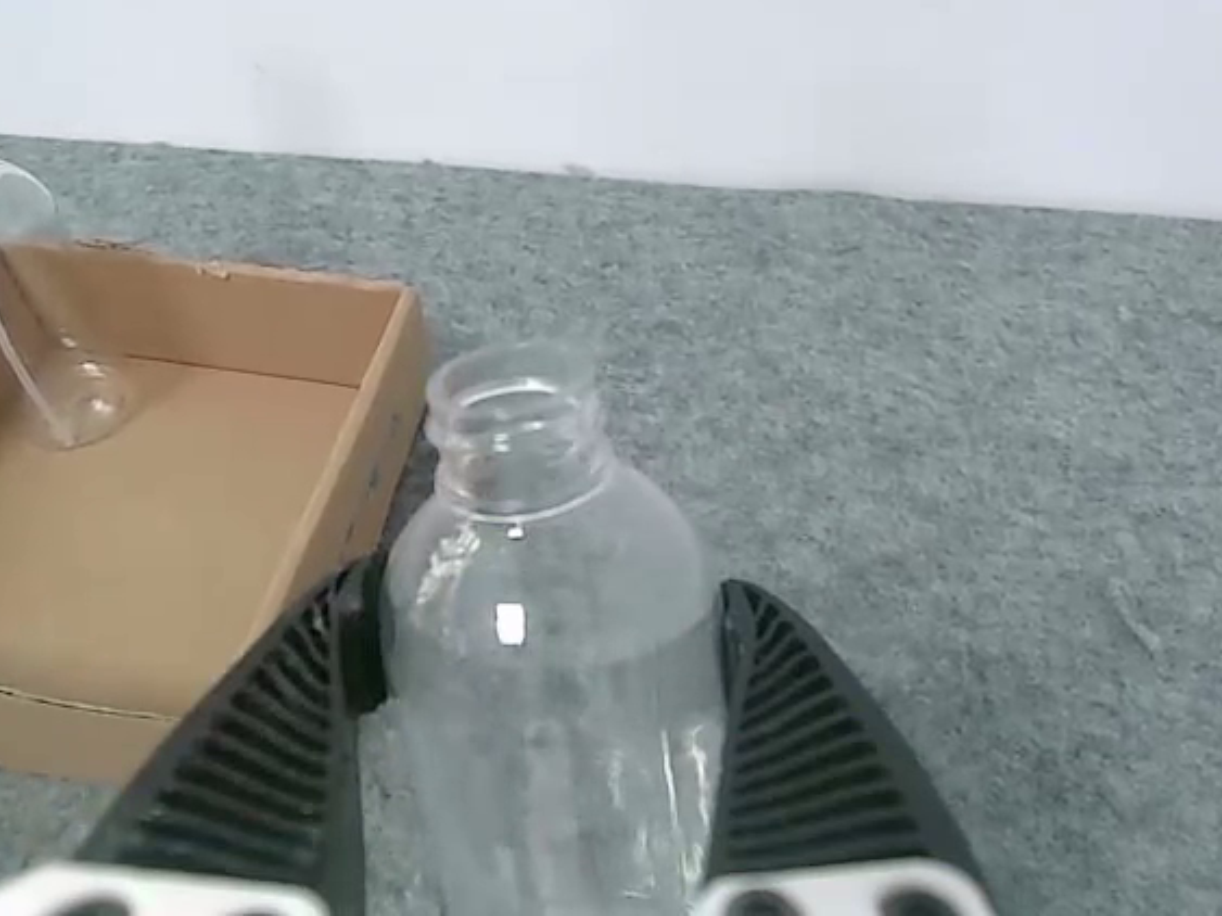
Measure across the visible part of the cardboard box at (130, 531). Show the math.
True size ≈ 16.6 cm
Edge pixels: (100, 777), (165, 258)
Size in the image = √((165 - 100)² + (777 - 258)²) = 523 px
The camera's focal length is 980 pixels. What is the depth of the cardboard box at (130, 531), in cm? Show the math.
Depth = focal length × true size / size in the image = 980 × 16.6 / 523 = 31.1 cm
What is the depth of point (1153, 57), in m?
0.42
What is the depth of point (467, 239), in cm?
42.0
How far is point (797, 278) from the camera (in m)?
0.40
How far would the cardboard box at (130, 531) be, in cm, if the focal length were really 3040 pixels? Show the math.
Depth = focal length × true size / size in the image = 3040 × 16.6 / 523 = 96.5 cm
